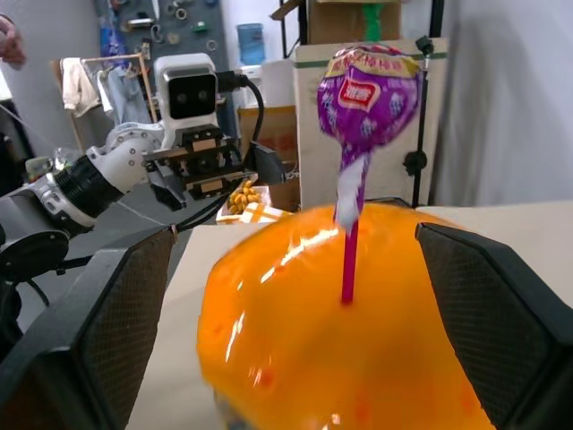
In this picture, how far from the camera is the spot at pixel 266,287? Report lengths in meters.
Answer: 0.128 meters.
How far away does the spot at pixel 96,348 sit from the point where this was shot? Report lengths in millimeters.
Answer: 61 millimeters.
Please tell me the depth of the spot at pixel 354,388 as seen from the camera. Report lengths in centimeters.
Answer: 10.4 centimeters.
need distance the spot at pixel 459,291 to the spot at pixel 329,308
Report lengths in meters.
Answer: 0.046 meters.
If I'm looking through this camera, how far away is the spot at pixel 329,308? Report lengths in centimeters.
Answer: 11.8 centimeters.
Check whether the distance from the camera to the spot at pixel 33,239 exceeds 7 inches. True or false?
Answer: True.
